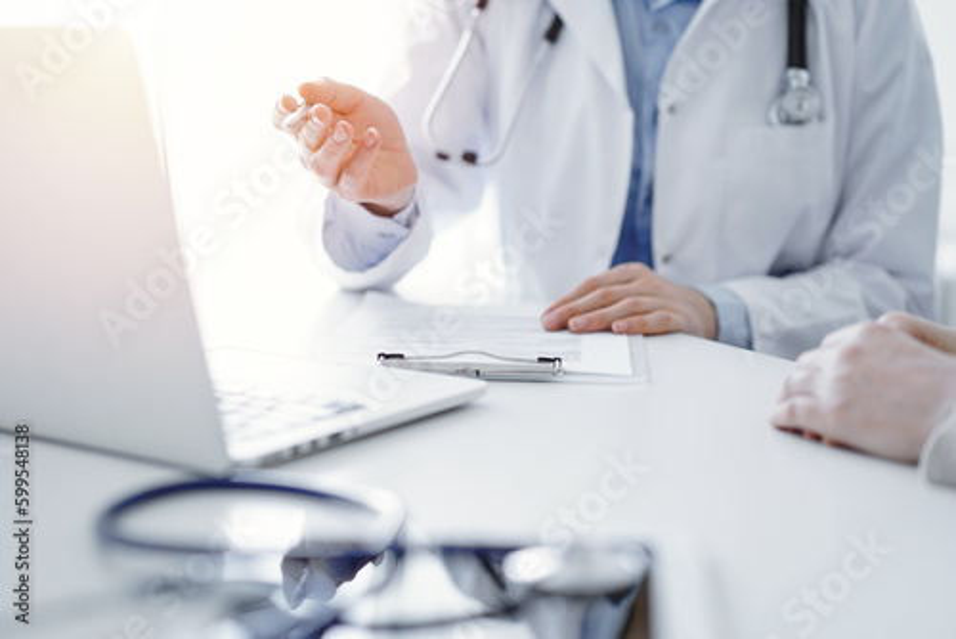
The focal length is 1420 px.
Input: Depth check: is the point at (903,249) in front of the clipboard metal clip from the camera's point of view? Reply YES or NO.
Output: NO
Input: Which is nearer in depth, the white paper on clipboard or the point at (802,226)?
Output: the white paper on clipboard
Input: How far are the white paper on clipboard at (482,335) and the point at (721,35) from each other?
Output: 0.45 m
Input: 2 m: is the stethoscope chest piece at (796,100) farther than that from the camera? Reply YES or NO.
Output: NO
